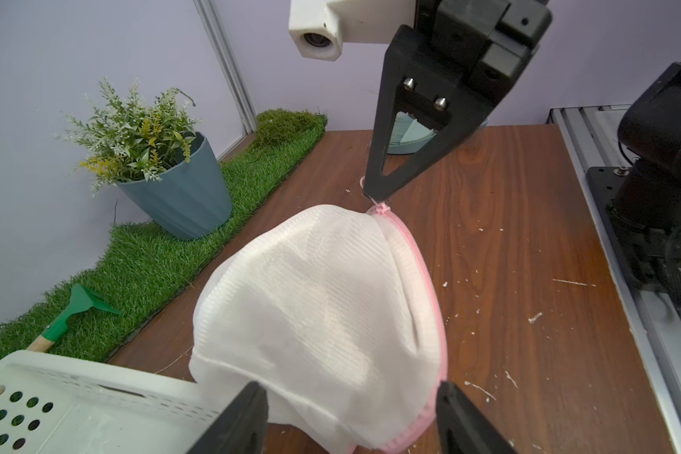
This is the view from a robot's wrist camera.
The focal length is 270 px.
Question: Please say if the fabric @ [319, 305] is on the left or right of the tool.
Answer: left

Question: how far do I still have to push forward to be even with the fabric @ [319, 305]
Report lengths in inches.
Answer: 2.1 inches

